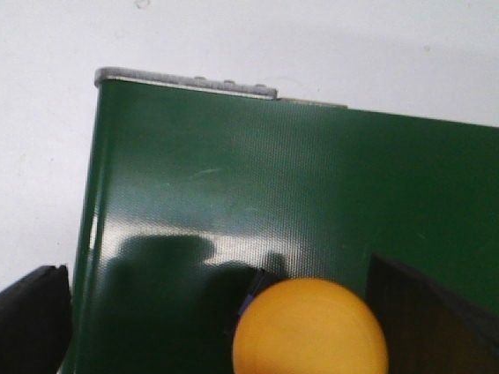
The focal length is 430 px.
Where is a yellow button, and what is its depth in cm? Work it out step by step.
Position in the image: (309, 352)
Opposite edges: (233, 350), (386, 350)
Apparent size = 386 - 233 = 153 px
True size ≈ 3.7 cm
Depth = focal length * true size / apparent size = 430 * 3.7 / 153 = 10.4 cm
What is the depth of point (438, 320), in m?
0.081
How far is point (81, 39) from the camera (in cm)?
25.8
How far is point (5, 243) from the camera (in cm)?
24.1
